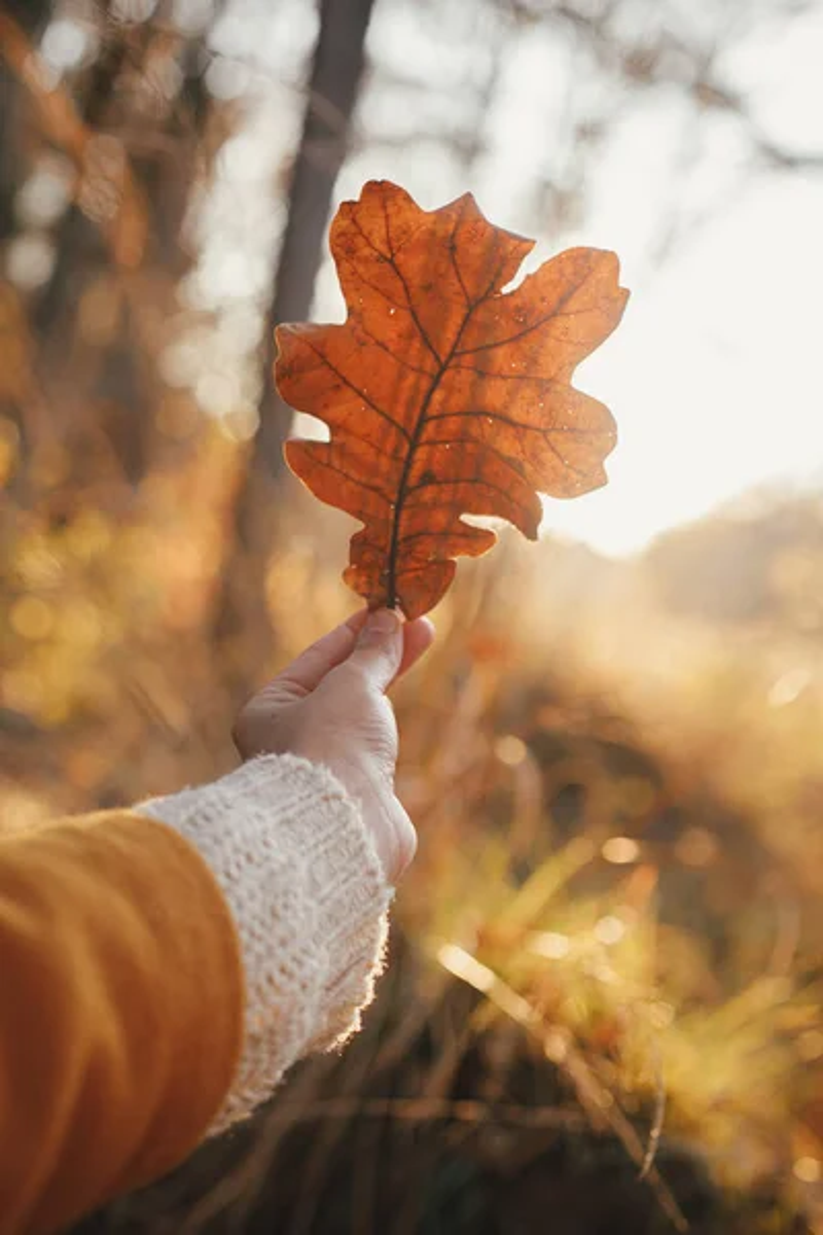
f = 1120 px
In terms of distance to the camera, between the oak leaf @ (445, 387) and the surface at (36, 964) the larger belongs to the oak leaf @ (445, 387).
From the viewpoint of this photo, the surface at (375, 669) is 18 inches away.
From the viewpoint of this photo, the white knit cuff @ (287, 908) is 15 inches away.
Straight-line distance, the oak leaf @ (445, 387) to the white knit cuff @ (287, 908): 8 inches.
